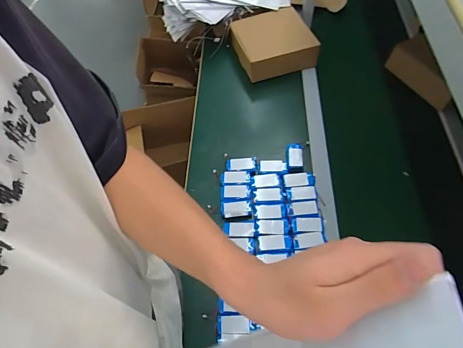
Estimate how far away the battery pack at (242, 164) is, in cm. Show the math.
Opposite edges: (225, 164), (256, 163)
Actual size: about 7.2 cm
Apparent size = sqrt((256 - 225)^2 + (164 - 163)^2) = 31 px
Focal length: about 340 px
Distance from the camera = focal length * actual size / apparent size = 340 * 7.2 / 31 = 79.0 cm
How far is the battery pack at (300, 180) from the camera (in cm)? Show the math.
Opposite edges: (283, 181), (314, 178)
Actual size: about 7.1 cm
Apparent size = sqrt((314 - 283)^2 + (181 - 178)^2) = 31 px
Distance from the camera = focal length * actual size / apparent size = 340 * 7.1 / 31 = 77.9 cm
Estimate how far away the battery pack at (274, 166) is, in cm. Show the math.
Opposite edges: (258, 167), (286, 166)
Actual size: about 6.7 cm
Apparent size = sqrt((286 - 258)^2 + (167 - 166)^2) = 28 px
Distance from the camera = focal length * actual size / apparent size = 340 * 6.7 / 28 = 81.4 cm
